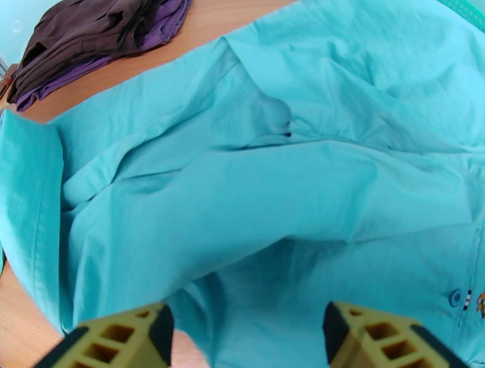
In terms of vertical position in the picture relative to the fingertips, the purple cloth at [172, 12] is further up.
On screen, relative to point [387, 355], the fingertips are higher.
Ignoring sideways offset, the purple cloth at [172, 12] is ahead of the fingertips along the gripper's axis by 0.294m.
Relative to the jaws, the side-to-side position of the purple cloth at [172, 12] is 0.107m to the left.
